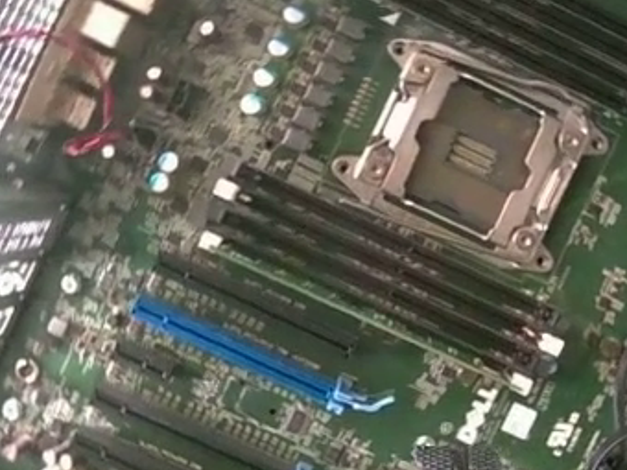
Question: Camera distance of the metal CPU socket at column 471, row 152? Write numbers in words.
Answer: three hundred fourteen millimetres

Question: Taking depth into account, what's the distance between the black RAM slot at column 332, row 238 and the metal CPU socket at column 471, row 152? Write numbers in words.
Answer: seventy millimetres

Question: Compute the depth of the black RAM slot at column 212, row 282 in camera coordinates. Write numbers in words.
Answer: three hundred millimetres

